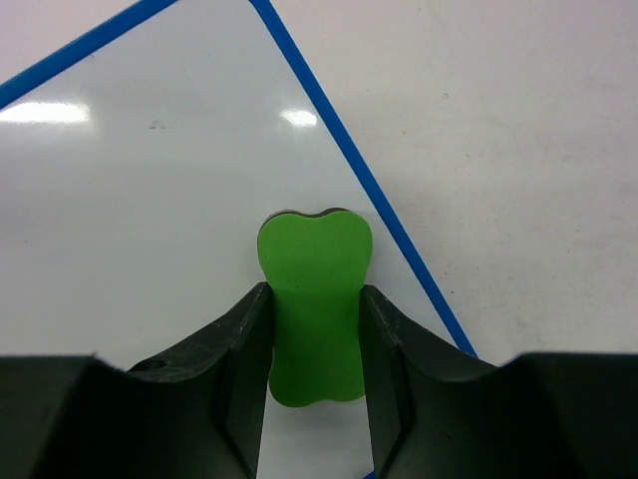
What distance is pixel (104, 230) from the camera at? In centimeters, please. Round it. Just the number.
14
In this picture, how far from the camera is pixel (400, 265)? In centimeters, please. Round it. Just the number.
23
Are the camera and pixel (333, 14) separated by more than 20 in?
No
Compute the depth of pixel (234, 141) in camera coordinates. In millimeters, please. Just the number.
146
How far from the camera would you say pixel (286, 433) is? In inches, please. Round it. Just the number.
7
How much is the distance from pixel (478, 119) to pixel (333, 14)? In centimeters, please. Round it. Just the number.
14
